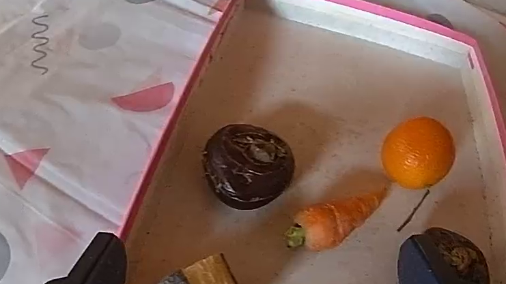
Question: If you convert top-origin pixel y to y-up coordinates using y' = height - y, which has the smaller y', the dark round fruit located at 247,161 or the carrot?
Answer: The carrot

Question: After rotating the photo 90 degrees clockwise, is the dark round fruit located at 247,161 higher or lower than the carrot?
Answer: Higher

Question: If my eyes are on the dark round fruit located at 247,161 and I'm where the camera is, should I glance right or left to spot the carrot?
Answer: Right

Question: Suppose the image is a map with north at the top. Is the dark round fruit located at 247,161 north of the carrot?
Answer: Yes

